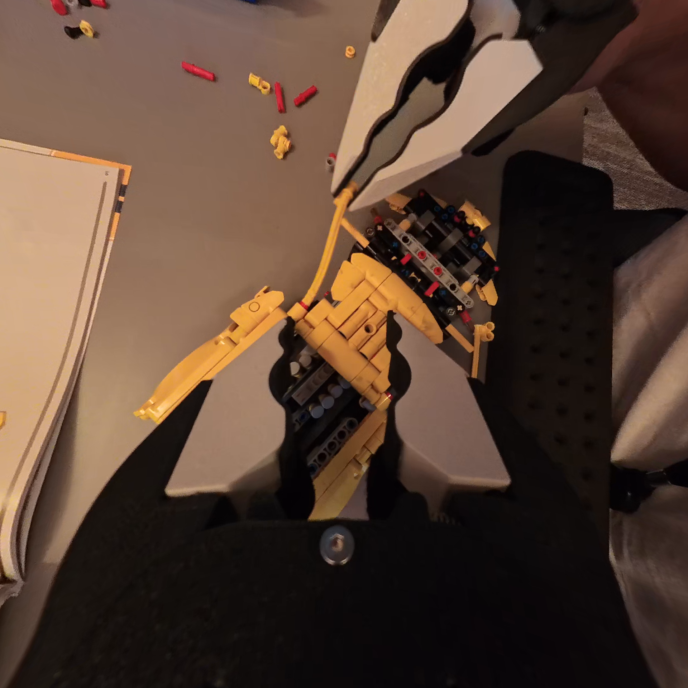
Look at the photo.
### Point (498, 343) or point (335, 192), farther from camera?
Point (498, 343), by depth.

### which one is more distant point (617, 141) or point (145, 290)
Point (617, 141).

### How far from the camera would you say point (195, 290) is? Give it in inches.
About 8.0 inches from the camera.

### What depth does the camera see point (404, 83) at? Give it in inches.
The camera is 5.3 inches from point (404, 83).

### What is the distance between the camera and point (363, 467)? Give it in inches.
It's roughly 6.2 inches from the lens.

